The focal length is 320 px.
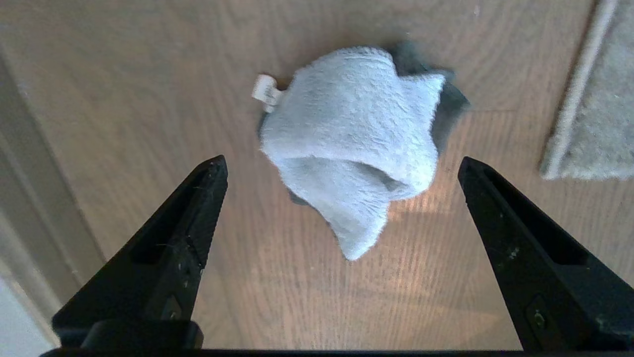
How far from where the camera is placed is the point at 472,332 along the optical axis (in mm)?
363

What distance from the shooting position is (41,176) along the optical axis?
0.260m

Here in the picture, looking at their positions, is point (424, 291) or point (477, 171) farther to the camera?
point (424, 291)

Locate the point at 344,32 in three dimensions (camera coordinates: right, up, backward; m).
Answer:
(0.018, 0.097, -0.206)

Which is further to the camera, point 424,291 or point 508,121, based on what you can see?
point 424,291

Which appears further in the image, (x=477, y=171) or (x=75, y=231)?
(x=75, y=231)

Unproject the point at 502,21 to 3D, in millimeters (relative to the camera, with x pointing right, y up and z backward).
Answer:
(116, 101, -198)

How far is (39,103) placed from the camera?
0.235 meters

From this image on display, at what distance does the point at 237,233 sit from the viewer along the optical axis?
0.296 m

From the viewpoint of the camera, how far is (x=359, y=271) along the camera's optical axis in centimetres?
31.9

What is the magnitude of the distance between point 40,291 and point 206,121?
198 millimetres

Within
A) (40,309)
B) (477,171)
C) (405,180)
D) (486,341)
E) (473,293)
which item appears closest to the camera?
(477,171)

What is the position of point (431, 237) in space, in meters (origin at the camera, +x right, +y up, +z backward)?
(0.105, -0.049, -0.293)

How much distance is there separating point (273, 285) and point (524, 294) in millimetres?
280

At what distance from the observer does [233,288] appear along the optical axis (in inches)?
13.16

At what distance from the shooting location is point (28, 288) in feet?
0.841

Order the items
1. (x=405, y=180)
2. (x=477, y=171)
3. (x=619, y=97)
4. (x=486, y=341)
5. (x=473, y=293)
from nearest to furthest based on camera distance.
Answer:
(x=477, y=171), (x=405, y=180), (x=619, y=97), (x=473, y=293), (x=486, y=341)

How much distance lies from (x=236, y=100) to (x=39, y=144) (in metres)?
0.162

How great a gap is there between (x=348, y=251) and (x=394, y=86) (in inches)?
4.58

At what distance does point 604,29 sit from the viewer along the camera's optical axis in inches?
7.68

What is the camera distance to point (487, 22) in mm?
199

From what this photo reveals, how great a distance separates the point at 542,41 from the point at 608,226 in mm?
184

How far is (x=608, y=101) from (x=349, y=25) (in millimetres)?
181
